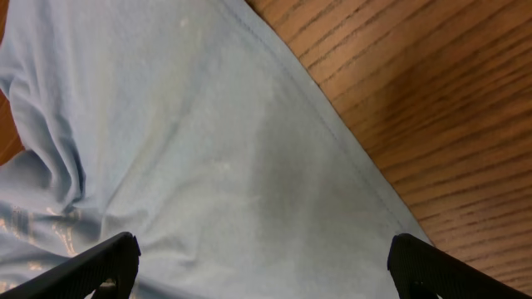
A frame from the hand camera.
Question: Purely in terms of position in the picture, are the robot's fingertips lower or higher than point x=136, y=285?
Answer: Higher.

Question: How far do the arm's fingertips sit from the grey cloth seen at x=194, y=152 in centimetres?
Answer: 11.6 cm.

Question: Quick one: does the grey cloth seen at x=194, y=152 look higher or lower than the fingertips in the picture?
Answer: Higher.

